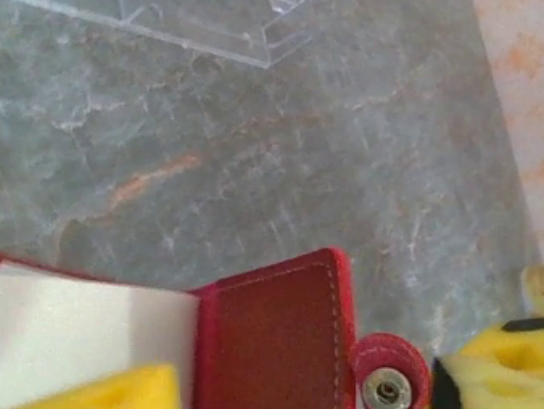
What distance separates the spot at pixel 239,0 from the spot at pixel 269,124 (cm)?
6.4 cm
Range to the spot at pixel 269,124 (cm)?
31.5 cm
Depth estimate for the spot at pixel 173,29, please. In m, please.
0.266 m
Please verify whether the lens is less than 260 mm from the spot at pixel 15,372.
yes
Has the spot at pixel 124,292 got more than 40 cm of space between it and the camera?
no
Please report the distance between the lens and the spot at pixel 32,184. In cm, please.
20.1 cm
